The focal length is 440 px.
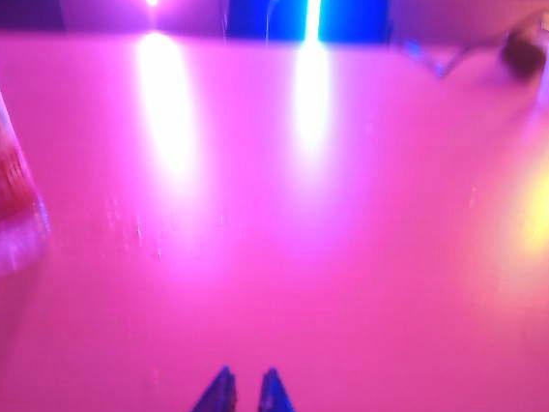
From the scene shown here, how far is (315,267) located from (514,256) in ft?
0.502

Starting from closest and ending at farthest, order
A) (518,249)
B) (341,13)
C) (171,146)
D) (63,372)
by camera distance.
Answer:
(63,372), (518,249), (171,146), (341,13)

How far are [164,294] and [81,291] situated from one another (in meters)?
0.053

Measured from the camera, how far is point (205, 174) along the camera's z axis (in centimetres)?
41.9

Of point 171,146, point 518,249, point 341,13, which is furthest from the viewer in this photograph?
point 341,13

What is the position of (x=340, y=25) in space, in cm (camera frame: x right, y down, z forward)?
(19.0, -51.5, 126.6)

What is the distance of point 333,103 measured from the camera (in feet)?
1.927

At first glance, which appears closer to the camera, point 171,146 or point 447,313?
point 447,313

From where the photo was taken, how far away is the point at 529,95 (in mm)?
631

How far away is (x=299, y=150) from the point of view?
468 millimetres

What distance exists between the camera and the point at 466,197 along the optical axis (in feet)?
1.297

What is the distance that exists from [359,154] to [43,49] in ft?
1.905

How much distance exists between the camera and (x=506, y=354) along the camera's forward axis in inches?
9.86

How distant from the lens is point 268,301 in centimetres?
28.2

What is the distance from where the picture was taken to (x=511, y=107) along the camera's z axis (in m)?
0.589

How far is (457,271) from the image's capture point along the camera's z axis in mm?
311

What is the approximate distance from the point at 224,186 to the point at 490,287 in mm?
233

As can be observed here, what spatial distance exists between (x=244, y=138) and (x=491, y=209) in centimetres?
26.0

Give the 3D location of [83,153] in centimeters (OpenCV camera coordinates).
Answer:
(-19.0, -5.2, 44.9)

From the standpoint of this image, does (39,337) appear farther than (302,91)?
No

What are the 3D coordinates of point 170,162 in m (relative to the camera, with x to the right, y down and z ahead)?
(-0.102, -0.042, 0.437)

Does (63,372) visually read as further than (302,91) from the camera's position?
No

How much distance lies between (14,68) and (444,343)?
69.4 cm
